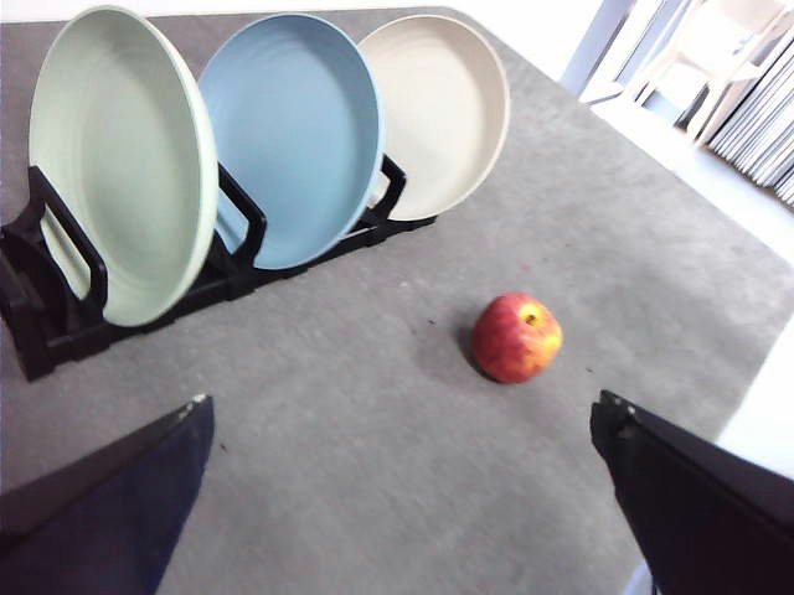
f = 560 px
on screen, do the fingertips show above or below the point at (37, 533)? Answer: above
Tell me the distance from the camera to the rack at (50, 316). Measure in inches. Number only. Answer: 15.0
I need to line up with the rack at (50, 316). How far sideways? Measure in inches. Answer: left: 9.4
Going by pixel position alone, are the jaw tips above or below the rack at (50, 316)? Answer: below
